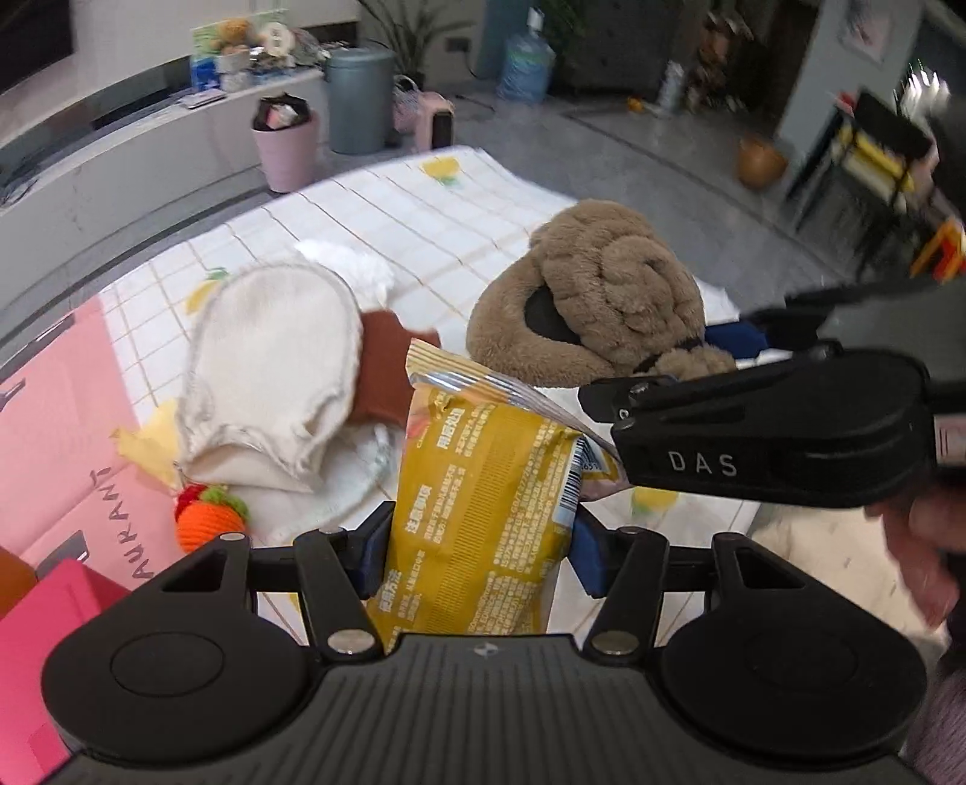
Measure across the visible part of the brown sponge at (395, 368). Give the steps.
Actual size ≈ 6.1 cm
Edges: (388, 424), (401, 325)
Apparent size = sqrt((401 - 388)^2 + (424 - 325)^2) = 100 px
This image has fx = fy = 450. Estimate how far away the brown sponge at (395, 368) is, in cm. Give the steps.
Distance from the camera = focal length * actual size / apparent size = 450 * 6.1 / 100 = 27.4 cm
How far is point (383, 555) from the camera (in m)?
0.11
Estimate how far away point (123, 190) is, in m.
0.98
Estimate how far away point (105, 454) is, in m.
0.23
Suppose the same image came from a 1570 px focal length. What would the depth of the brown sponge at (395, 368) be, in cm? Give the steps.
Distance from the camera = focal length * actual size / apparent size = 1570 * 6.1 / 100 = 95.8 cm
